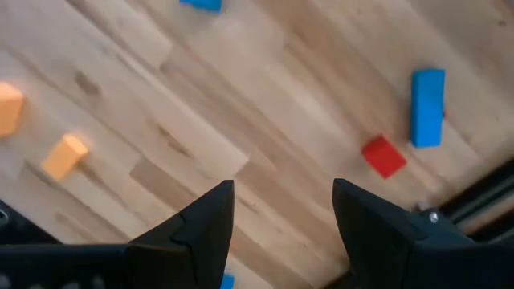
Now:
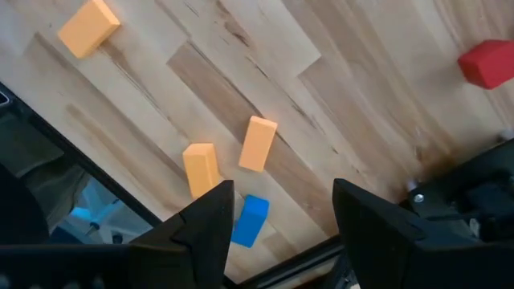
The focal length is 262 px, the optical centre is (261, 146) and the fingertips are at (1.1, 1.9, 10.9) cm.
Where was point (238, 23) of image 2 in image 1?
[177, 141]
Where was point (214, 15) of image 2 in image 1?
[160, 138]
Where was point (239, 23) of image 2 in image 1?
[178, 141]
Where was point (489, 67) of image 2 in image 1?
[378, 161]
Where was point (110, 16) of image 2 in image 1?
[79, 148]
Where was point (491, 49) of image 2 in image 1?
[382, 144]
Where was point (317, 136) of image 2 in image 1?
[262, 221]
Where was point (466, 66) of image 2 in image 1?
[367, 156]
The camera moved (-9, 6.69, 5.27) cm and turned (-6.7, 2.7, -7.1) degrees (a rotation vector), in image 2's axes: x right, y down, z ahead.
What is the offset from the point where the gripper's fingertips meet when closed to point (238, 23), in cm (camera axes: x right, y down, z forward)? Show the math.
In image 1: (177, 141)
Lens distortion: small
With the camera's turn undone = (177, 141) rotated by (6.7, -2.7, 7.1) degrees = (165, 98)
Disparity in y = 98 - 23 = 75 px
Pixels from centre = 98 - 146 = -48 px
Depth = (focal length × move down - pixels from centre × move ahead) / disparity = (262 × 6.69 - (-48) × 5.27) / 75 = (1752.78 - (-252.96)) / 75 = 2005.74 / 75 = 26.7 cm
Right of the camera = (x - centre x) × depth / focal length = (238 - 261) × 26.7 / 262 = -2.3 cm
Down from the camera = (y - centre y) × depth / focal length = (23 - 146) × 26.7 / 262 = -12.5 cm
Offset = (right, down, depth) - fingertips = (-2.3, -12.5, 26.7) - (1.1, 1.9, 10.9) = (-3.4, -14.4, 15.8) cm
If I closed now, would that point be between the fingertips? no
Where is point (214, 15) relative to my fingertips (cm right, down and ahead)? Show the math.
In image 1: (160, 138)
Lens distortion: small
With the camera's turn undone = (160, 138) rotated by (6.7, -2.7, 7.1) degrees = (148, 93)
Disparity in y = 93 - 15 = 78 px
Pixels from centre = 93 - 146 = -53 px
Depth = (focal length × move down - pixels from centre × move ahead) / disparity = (262 × 6.69 - (-53) × 5.27) / 78 = (1752.78 - (-279.31)) / 78 = 2032.09 / 78 = 26.1 cm
Right of the camera = (x - centre x) × depth / focal length = (214 - 261) × 26.1 / 262 = -4.7 cm
Down from the camera = (y - centre y) × depth / focal length = (15 - 146) × 26.1 / 262 = -13.1 cm
Offset = (right, down, depth) - fingertips = (-4.7, -13.1, 26.1) - (1.1, 1.9, 10.9) = (-5.8, -15.0, 15.2) cm
If I closed now, would that point be between the fingertips? no
